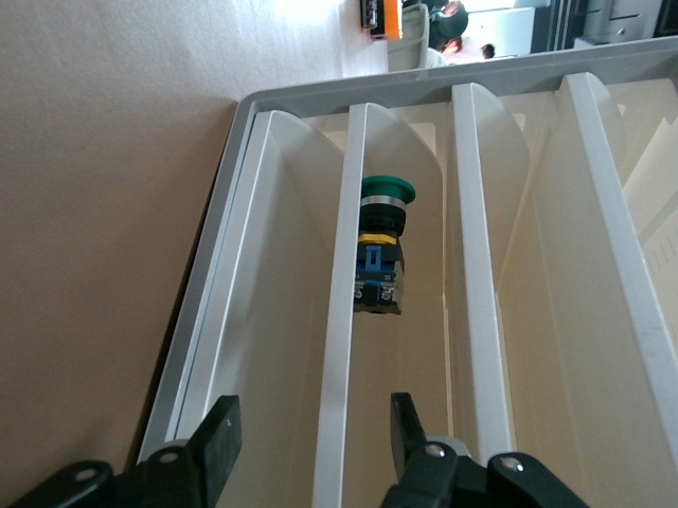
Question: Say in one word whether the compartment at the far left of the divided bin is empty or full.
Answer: Empty

Question: delta depth the spot at x=259, y=86 vs the green-capped button @ x=380, y=246?
Answer: 3.5 in

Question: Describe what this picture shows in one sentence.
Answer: A black two-fingered gripper reaches over a pale bin with dividers, where a green-topped push button with a black and blue body sits in one of the slots.

Question: Am I right that the spot at x=480, y=407 is closer to the camera than the spot at x=220, y=162, or not? True or false?
Answer: true

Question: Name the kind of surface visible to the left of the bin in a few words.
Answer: A plain brownish-grey surface

Question: Out of the spot at x=348, y=212 and the spot at x=435, y=102, which one is the farther away?
Answer: the spot at x=435, y=102

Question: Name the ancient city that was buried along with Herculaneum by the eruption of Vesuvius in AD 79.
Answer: Pompeii

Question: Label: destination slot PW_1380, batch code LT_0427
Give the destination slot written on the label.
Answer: PW_1380

Question: need distance the spot at x=259, y=86 to the green-capped button @ x=380, y=246
Answer: 7.1 in

